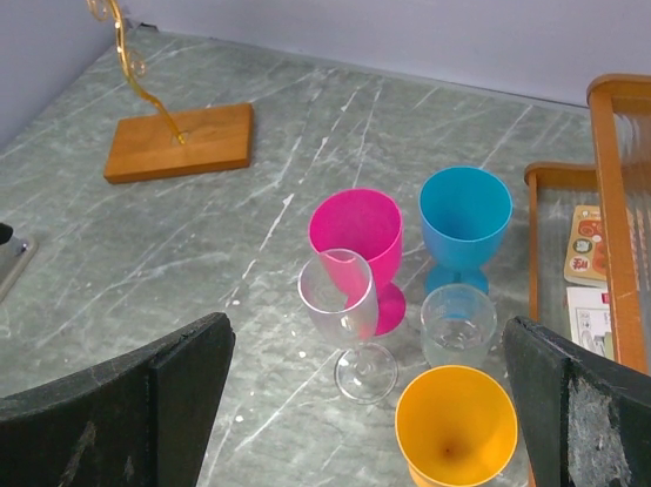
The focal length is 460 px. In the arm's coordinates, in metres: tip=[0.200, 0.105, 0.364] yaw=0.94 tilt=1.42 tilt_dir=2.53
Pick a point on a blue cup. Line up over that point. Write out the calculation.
Blue cup: pixel (465, 201)
Where the gripper would land: (405, 439)
Offset right in the image ≈ 0.063 m
Offset up in the image ≈ 0.229 m
Image right, in the arm's axes = (cos(yaw), sin(yaw)) = (cos(0.94), sin(0.94)) = (0.590, 0.808)
Image up, in the arm's axes = (-sin(yaw), cos(yaw)) = (-0.808, 0.590)
Move = offset right × image right + offset up × image up = 0.063 × (0.590, 0.808) + 0.229 × (-0.808, 0.590) = (-0.148, 0.186) m
New position = tip + move = (0.200, 0.105) + (-0.148, 0.186) = (0.052, 0.291) m
Distance to move = √((-0.148)² + 0.186²) = 0.238 m
Lined up before the move (within 0.02 m)? 0.238 ≥ 0.02, so no
